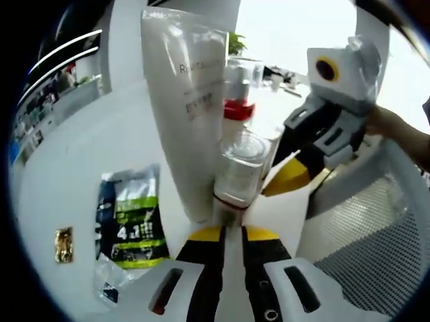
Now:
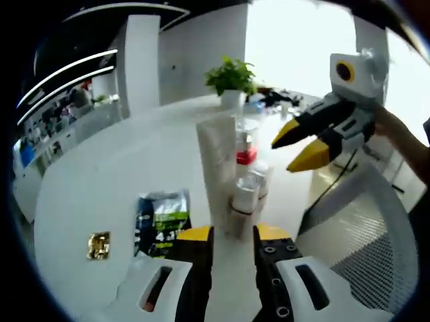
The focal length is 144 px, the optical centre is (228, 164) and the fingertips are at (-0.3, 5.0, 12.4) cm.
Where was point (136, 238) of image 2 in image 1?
[97, 235]
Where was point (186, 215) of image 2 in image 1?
[154, 201]
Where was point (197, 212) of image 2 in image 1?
[168, 197]
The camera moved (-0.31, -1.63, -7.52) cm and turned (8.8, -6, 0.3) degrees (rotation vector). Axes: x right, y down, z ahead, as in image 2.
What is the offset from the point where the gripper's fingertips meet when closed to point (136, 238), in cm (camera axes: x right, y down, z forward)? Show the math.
In image 1: (97, 235)
Lens distortion: too large to triangulate
Depth by eye ≈ 19.2 cm
Right of the camera ≈ -16.4 cm
Down from the camera ≈ 13.1 cm
From the fingertips = (right, down, depth) - fingertips = (-16.4, 13.1, 19.2) - (-0.3, 5.0, 12.4) = (-16.1, 8.1, 6.8) cm
Between the fingers? no
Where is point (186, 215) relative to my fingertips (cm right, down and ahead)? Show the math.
In image 1: (154, 201)
Lens distortion: too large to triangulate
Depth by eye ≈ 24.6 cm
Right of the camera ≈ -7.7 cm
Down from the camera ≈ 9.2 cm
From the fingertips = (right, down, depth) - fingertips = (-7.7, 9.2, 24.6) - (-0.3, 5.0, 12.4) = (-7.4, 4.2, 12.2) cm
Between the fingers? no
